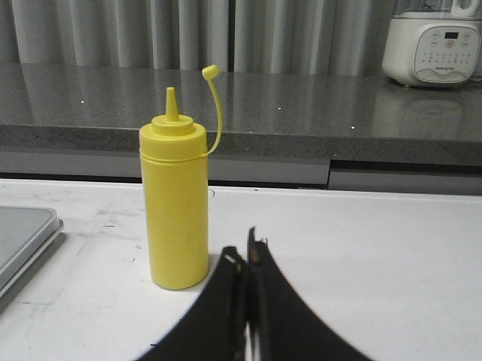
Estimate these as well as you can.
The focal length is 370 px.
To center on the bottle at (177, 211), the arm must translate left.
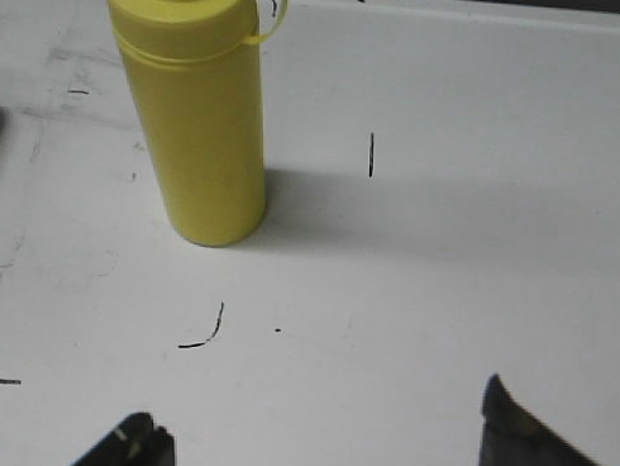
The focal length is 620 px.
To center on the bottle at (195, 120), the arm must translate left.
